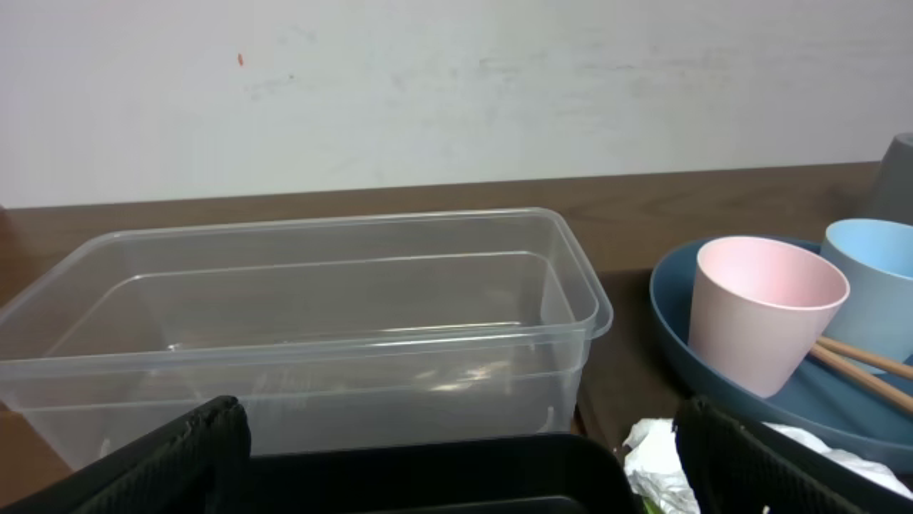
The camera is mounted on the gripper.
Nearer to the end effector: the blue plate at pixel 822,404 or the light blue cup at pixel 866,247?
(A) the blue plate (B) the light blue cup
=> (A)
What's the distance from my viewpoint to the pink cup at pixel 772,291?
(A) 0.293 m (B) 0.628 m
=> (A)
how far sideways is the pink cup at pixel 772,291 from the tool tip
(A) 0.199 m to the right (B) 0.199 m to the left
=> (A)
